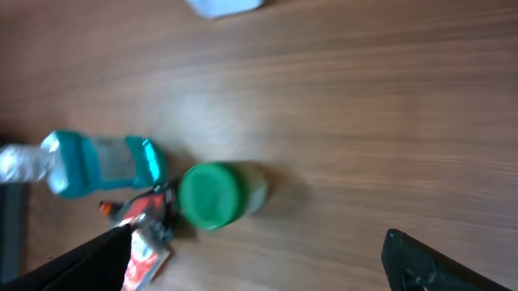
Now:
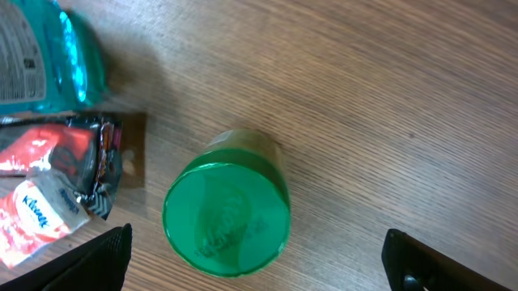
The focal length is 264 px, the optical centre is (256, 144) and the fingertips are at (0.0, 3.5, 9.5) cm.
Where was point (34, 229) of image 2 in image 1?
[140, 259]
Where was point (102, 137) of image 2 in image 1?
[166, 196]
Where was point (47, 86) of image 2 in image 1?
[136, 171]
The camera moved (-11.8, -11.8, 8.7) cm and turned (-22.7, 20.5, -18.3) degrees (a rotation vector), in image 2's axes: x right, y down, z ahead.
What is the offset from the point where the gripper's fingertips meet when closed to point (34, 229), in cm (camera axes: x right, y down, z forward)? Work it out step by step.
Match in image 1: (140, 259)
Lens distortion: small
Corrected for the turn = (140, 259) rotated by (22.7, -20.5, 18.3) degrees = (-8, 97)
Disparity in y = 97 - 229 = -132 px
Pixels from centre = 97 - 144 = -47 px
Depth = (focal length × move down - pixels from centre × move ahead) / disparity = (264 × (-11.8) - (-47) × 8.7) / (-132) = (-3115.2 - (-408.9)) / (-132) = -2706.3 / (-132) = 20.5 cm
Right of the camera ≈ -17.5 cm
Down from the camera ≈ 6.7 cm
From the fingertips = (right, down, depth) - fingertips = (-17.5, 6.7, 20.5) - (0.0, 3.5, 9.5) = (-17.5, 3.2, 11.0) cm
Between the fingers? no
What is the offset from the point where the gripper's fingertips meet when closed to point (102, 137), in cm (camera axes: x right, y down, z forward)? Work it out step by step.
Match in image 1: (166, 196)
Lens distortion: small
Corrected for the turn = (166, 196) rotated by (22.7, -20.5, 18.3) degrees = (39, 33)
Disparity in y = 33 - 137 = -104 px
Pixels from centre = 33 - 144 = -111 px
Depth = (focal length × move down - pixels from centre × move ahead) / disparity = (264 × (-11.8) - (-111) × 8.7) / (-104) = (-3115.2 - (-965.7)) / (-104) = -2149.5 / (-104) = 20.7 cm
Right of the camera = (x - centre x) × depth / focal length = (102 - 256) × 20.7 / 264 = -12.1 cm
Down from the camera = (y - centre y) × depth / focal length = (137 - 144) × 20.7 / 264 = -0.5 cm
From the fingertips = (right, down, depth) - fingertips = (-12.1, -0.5, 20.7) - (0.0, 3.5, 9.5) = (-12.1, -4.0, 11.2) cm
Between the fingers? no
